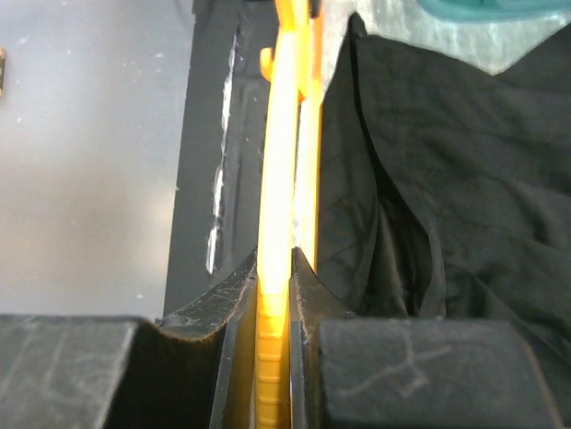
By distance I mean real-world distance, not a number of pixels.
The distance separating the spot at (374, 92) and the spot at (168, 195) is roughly 25 centimeters.
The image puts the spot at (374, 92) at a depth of 32 centimeters.
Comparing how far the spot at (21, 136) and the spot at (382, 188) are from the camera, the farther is the spot at (21, 136).
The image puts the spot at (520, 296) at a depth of 30 centimeters.
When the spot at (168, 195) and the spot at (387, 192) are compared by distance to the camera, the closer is the spot at (387, 192).
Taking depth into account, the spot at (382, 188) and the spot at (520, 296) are 15 centimeters apart.
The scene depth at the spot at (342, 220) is 35 centimeters.
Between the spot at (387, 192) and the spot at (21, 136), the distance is 47 centimeters.
